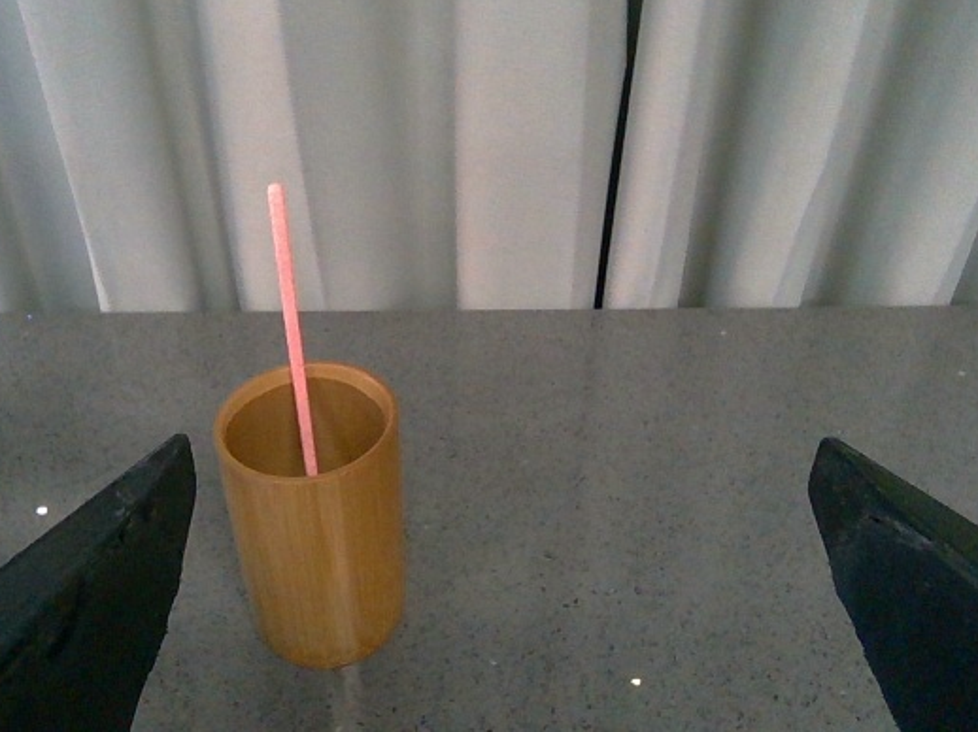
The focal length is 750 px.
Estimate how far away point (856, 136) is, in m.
0.584
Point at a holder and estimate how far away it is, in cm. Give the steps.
Pixel: (312, 525)
Endpoints: (231, 519), (401, 510)
Size in the image = √((401 - 231)² + (519 - 510)²) = 170 px
Real size ≈ 7.5 cm
Depth = focal length · real size / size in the image = 750 · 7.5 / 170 = 33.1 cm
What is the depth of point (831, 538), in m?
0.095
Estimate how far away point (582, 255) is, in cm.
63.5
